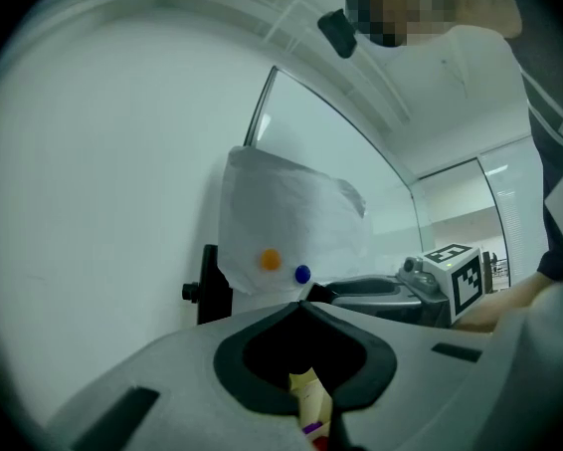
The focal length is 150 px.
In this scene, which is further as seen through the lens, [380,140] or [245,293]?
[380,140]

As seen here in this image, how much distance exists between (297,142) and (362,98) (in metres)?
2.441

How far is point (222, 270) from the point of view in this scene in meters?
0.162

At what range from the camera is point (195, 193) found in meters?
0.471

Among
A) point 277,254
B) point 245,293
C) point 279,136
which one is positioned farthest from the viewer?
point 279,136

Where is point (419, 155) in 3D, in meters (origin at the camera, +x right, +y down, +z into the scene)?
(1.956, -1.024, 1.550)

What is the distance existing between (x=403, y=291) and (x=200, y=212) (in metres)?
0.540

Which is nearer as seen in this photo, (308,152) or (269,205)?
(269,205)

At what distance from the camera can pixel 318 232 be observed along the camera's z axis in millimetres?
261

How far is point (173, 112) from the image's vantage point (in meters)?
0.475

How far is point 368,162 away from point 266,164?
0.492m

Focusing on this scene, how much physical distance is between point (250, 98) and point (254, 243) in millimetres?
933

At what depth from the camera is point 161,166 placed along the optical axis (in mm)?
427

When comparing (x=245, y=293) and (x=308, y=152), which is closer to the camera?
(x=245, y=293)

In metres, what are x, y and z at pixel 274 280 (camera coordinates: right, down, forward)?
(-0.011, 0.078, 0.206)

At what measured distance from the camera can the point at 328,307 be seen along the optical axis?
9.7 cm

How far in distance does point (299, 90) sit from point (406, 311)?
1.964ft

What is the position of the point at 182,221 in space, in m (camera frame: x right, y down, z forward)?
(-0.310, -0.013, 0.431)

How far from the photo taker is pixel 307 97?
0.399 m

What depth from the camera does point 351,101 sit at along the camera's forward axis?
5.804 feet

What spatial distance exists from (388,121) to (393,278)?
2844mm

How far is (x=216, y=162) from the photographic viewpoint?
1.755 feet

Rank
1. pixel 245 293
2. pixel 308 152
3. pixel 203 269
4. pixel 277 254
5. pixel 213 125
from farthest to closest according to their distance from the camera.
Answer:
pixel 213 125
pixel 308 152
pixel 277 254
pixel 245 293
pixel 203 269
